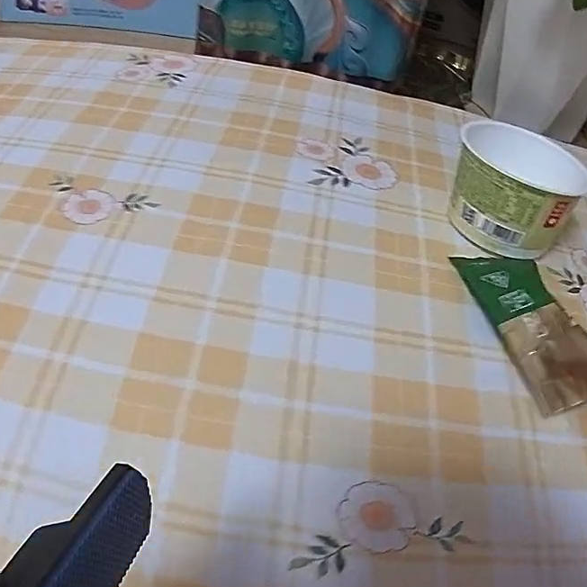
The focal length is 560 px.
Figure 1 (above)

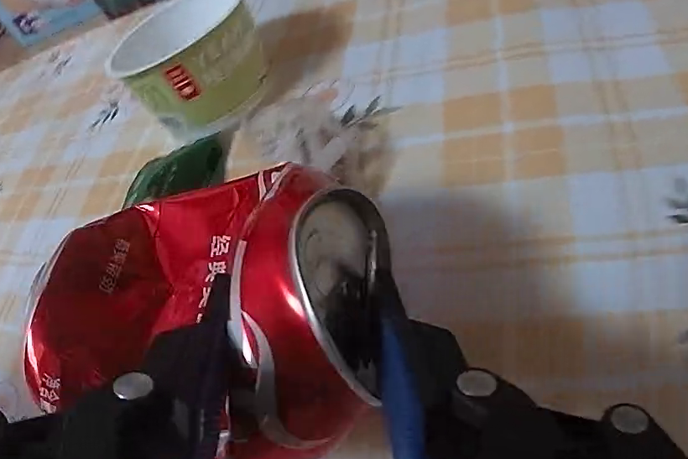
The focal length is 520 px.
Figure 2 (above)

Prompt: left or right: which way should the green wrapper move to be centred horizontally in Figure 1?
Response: left

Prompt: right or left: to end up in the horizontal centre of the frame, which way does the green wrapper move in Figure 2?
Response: right

